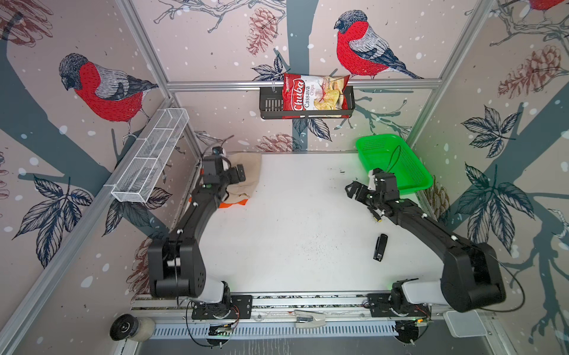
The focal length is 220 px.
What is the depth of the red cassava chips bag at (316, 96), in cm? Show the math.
Physical size ≈ 16.4 cm
Opposite edges: (316, 75), (316, 117)
Apparent size = 117 − 75 = 42 px
Depth = focal length × physical size ÷ apparent size = 220 × 16.4 ÷ 42 = 85.9 cm
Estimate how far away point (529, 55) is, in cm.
59.7
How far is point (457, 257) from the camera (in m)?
0.43
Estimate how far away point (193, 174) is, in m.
1.21
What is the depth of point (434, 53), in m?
0.87
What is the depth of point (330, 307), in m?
0.76
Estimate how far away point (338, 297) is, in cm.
77.9
